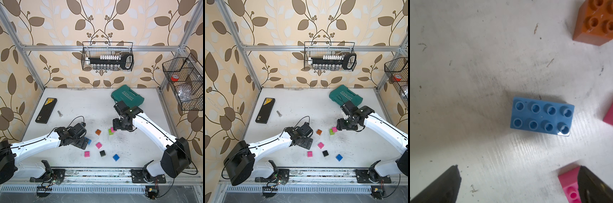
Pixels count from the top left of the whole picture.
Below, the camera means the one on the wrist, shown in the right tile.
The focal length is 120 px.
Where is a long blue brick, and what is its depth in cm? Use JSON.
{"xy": [542, 116], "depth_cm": 12.4}
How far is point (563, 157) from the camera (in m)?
0.149
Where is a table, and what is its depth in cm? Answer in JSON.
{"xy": [440, 71], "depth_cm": 13.8}
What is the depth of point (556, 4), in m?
0.127
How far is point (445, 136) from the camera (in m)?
0.148
